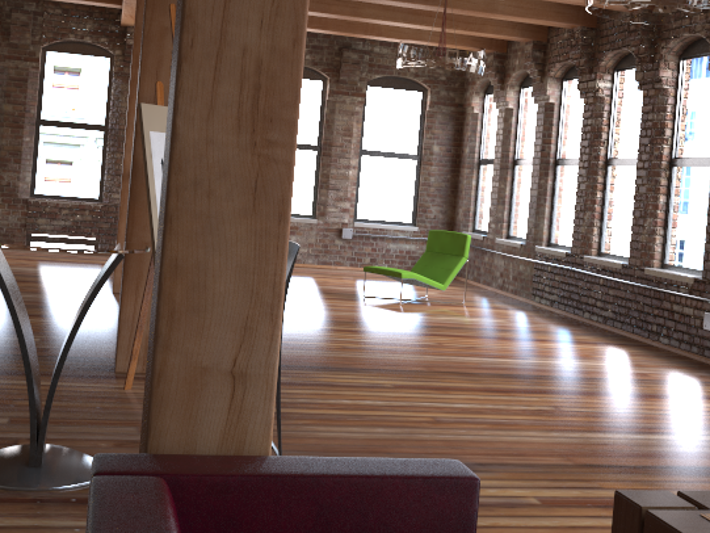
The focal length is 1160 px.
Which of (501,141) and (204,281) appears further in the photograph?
(501,141)

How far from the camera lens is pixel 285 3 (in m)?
2.73

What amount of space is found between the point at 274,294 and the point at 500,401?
4.50 metres

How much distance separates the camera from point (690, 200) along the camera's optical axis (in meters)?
10.3

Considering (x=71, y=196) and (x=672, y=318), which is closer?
(x=672, y=318)

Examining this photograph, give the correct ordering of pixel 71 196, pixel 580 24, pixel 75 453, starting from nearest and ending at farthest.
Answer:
pixel 75 453, pixel 580 24, pixel 71 196

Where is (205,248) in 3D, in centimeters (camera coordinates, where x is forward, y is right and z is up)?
(275, -35, 4)

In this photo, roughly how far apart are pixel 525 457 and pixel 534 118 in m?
9.41

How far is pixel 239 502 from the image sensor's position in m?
2.58

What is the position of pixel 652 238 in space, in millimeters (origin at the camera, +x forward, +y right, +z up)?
(10809, 2813, 263)

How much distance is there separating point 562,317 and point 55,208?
7249 millimetres

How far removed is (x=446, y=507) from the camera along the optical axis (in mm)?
2678

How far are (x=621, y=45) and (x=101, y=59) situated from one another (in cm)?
765

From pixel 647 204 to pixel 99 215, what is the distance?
8090 mm

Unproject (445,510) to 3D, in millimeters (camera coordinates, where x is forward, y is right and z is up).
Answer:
(2677, 208, -553)

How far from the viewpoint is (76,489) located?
456cm

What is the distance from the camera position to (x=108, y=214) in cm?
1605

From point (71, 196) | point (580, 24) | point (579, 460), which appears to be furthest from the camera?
point (71, 196)

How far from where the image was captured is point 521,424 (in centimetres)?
640

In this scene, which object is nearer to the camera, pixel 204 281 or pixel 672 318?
pixel 204 281

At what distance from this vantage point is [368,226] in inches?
661

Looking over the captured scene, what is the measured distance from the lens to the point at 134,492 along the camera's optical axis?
238 centimetres

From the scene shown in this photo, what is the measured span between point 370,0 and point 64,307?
4.39 metres
